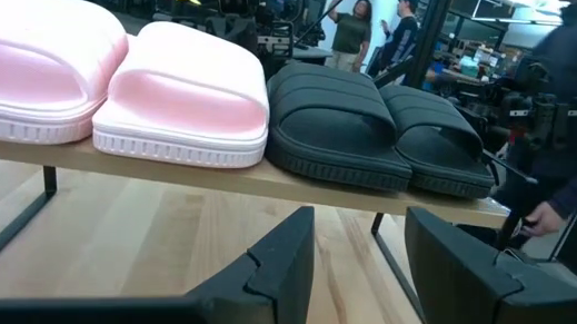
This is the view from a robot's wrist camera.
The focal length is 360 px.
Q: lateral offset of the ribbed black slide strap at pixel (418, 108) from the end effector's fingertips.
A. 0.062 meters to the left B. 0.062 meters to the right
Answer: B
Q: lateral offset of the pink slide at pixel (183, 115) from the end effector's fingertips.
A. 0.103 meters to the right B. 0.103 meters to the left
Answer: B
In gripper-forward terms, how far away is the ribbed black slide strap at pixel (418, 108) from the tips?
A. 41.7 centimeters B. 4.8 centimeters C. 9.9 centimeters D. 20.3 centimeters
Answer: D
